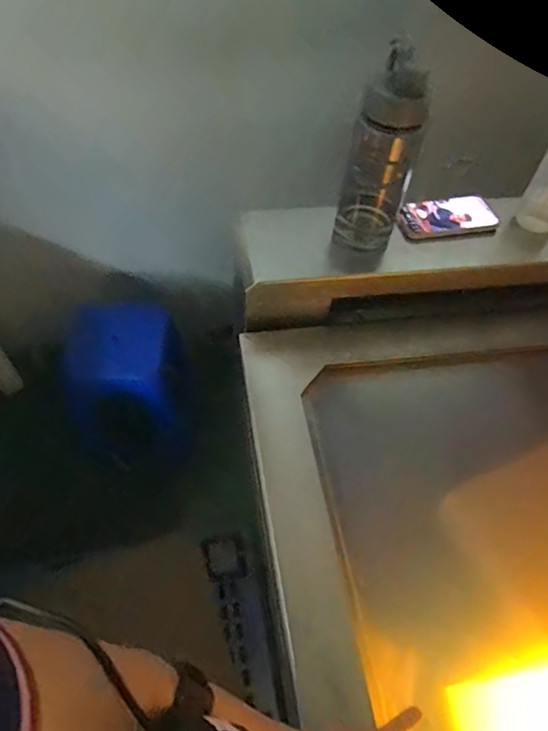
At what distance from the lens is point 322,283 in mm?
728

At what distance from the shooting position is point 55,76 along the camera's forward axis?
1373 millimetres

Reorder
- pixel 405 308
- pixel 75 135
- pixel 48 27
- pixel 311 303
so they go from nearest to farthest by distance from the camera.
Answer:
pixel 311 303 → pixel 405 308 → pixel 48 27 → pixel 75 135

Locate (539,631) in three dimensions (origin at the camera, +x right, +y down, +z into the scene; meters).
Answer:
(0.401, 0.401, 0.741)

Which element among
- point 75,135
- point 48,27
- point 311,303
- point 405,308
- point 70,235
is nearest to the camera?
point 311,303

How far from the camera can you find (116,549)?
1532mm

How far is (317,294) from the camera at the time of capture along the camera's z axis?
0.742 metres

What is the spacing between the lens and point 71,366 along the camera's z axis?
5.792 feet

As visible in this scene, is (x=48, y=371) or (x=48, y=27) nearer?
(x=48, y=27)

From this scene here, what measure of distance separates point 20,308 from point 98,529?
2.498 feet

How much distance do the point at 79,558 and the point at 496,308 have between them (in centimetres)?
138.3

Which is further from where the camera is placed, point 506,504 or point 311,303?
point 506,504

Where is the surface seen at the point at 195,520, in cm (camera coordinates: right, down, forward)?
(-24.9, 49.2, 156.1)

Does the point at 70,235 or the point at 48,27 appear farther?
the point at 70,235

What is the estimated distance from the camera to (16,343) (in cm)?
166.4

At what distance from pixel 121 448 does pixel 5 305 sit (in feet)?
1.957

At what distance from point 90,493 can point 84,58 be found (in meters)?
1.321

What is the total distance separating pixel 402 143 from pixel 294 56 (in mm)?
1160

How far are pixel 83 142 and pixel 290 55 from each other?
71.0cm

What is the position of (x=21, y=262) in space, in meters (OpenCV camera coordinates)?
(-0.802, -0.328, 1.560)

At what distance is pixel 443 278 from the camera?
774 millimetres

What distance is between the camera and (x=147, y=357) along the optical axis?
6.047ft

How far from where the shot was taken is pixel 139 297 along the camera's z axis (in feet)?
5.956
